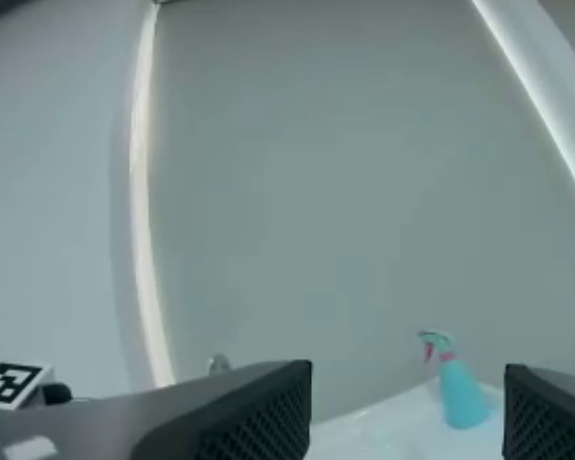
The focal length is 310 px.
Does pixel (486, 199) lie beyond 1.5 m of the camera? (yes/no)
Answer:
no
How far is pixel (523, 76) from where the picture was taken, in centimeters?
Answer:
103.2 cm
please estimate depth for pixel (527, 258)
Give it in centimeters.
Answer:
83.1 cm
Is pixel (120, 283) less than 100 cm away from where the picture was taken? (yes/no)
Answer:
yes
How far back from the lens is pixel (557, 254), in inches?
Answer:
32.1 in
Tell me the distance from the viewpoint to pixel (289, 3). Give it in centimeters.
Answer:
128.2 cm
